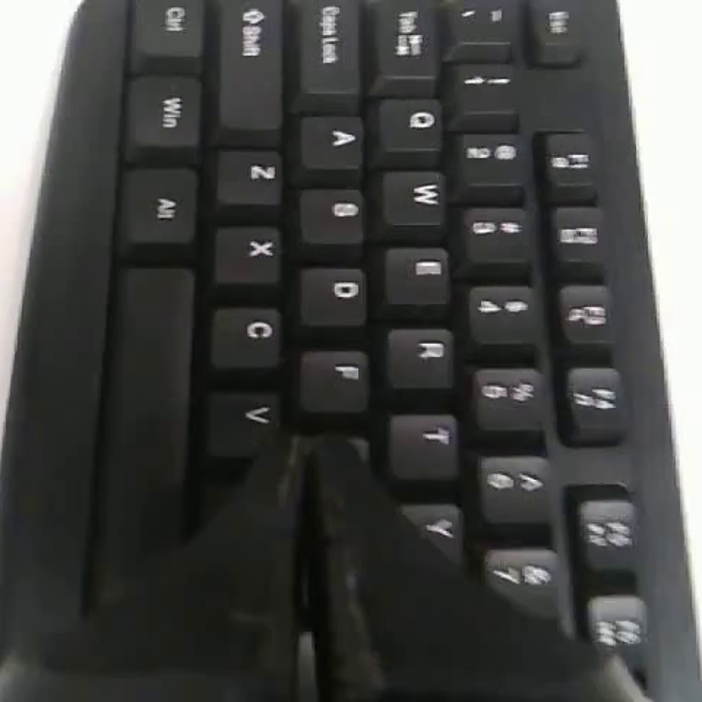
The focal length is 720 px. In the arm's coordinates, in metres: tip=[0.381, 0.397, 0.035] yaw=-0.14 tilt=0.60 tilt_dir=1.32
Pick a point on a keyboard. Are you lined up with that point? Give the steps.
Keyboard: pixel (353, 218)
Spot straight below the gripper: (293, 519)
Error right in the image ≈ 0.013 m
Error up in the image ≈ 0.066 m
Image right, in the arm's axes = (cos(yaw), sin(yaw)) = (cos(-0.14), sin(-0.14)) = (0.990, -0.140)
Image up, in the arm's axes = (-sin(yaw), cos(yaw)) = (0.140, 0.990)
Move = error right * image right + error up * image up = 0.013 * (0.990, -0.140) + 0.066 * (0.140, 0.990) = (0.022, 0.064) m
Target = tip + move = (0.381, 0.397) + (0.022, 0.064) = (0.403, 0.461) m
Distance to move = sqrt(0.022^2 + 0.064^2) = 0.068 m
Lined up (within 0.02 m)? 0.068 >= 0.02, so no
